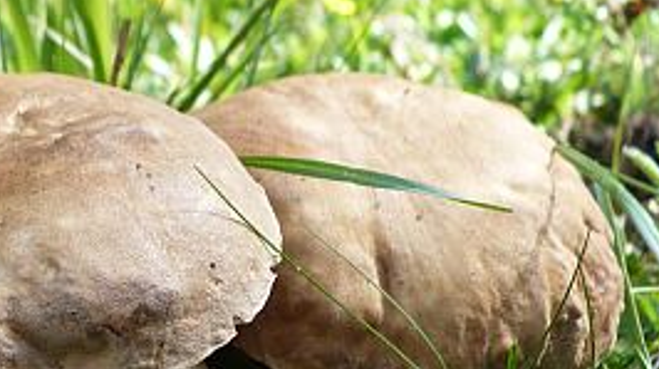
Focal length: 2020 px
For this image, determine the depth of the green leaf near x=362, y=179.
In camera coordinates, the green leaf near x=362, y=179 has a depth of 14.2 inches.
